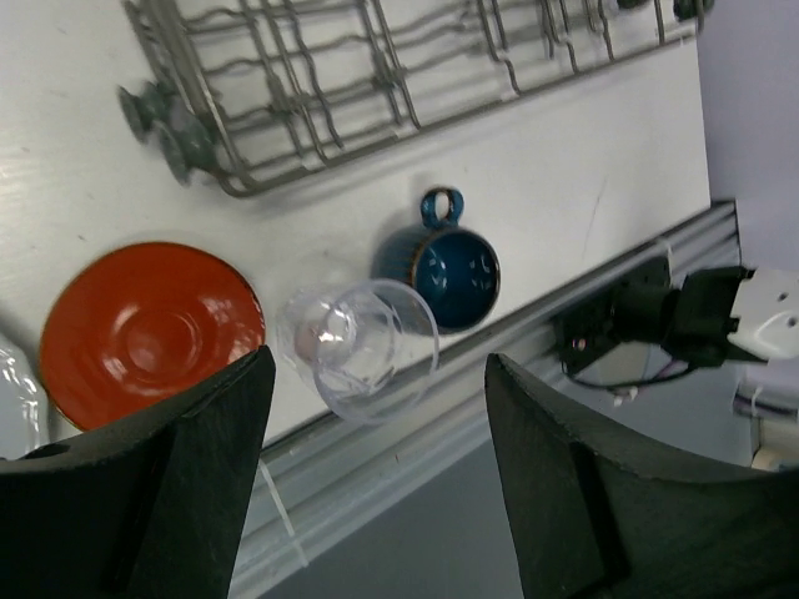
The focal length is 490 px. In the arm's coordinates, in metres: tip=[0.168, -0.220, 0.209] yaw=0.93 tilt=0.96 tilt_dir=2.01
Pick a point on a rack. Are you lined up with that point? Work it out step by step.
Rack: pixel (272, 92)
Going straight down, the gripper lands at: (222, 311)
Error right in the picture ≈ 0.035 m
Error up in the picture ≈ 0.141 m
Picture right, in the arm's axes = (cos(yaw), sin(yaw)) = (cos(0.93), sin(0.93)) = (0.598, 0.802)
Picture up, in the arm's axes = (-sin(yaw), cos(yaw)) = (-0.802, 0.598)
Move = error right * picture right + error up * picture up = 0.035 * (0.598, 0.802) + 0.141 * (-0.802, 0.598) = (-0.092, 0.112) m
Target = tip + move = (0.168, -0.220) + (-0.092, 0.112) = (0.076, -0.108) m
Distance to move = sqrt((-0.092)^2 + 0.112^2) = 0.145 m
Lined up (within 0.02 m)? 0.145 >= 0.02, so no
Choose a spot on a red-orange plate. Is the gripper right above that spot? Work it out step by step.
Red-orange plate: pixel (156, 317)
Going straight down, the gripper lands at: (222, 311)
Error right in the picture ≈ -0.037 m
Error up in the picture ≈ -0.003 m
Picture right, in the arm's axes = (cos(yaw), sin(yaw)) = (cos(0.93), sin(0.93)) = (0.598, 0.802)
Picture up, in the arm's axes = (-sin(yaw), cos(yaw)) = (-0.802, 0.598)
Move = error right * picture right + error up * picture up = -0.037 * (0.598, 0.802) + (-0.003) * (-0.802, 0.598) = (-0.020, -0.031) m
Target = tip + move = (0.168, -0.220) + (-0.020, -0.031) = (0.148, -0.251) m
Distance to move = sqrt((-0.020)^2 + (-0.031)^2) = 0.037 m
Lined up (within 0.02 m)? 0.037 >= 0.02, so no
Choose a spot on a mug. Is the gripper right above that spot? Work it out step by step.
Mug: pixel (442, 258)
Going straight down, the gripper lands at: (222, 311)
Error right in the picture ≈ 0.162 m
Error up in the picture ≈ 0.036 m
Picture right, in the arm's axes = (cos(yaw), sin(yaw)) = (cos(0.93), sin(0.93)) = (0.598, 0.802)
Picture up, in the arm's axes = (-sin(yaw), cos(yaw)) = (-0.802, 0.598)
Move = error right * picture right + error up * picture up = 0.162 * (0.598, 0.802) + 0.036 * (-0.802, 0.598) = (0.068, 0.151) m
Target = tip + move = (0.168, -0.220) + (0.068, 0.151) = (0.236, -0.069) m
Distance to move = sqrt(0.068^2 + 0.151^2) = 0.166 m
Lined up (within 0.02 m)? 0.166 >= 0.02, so no
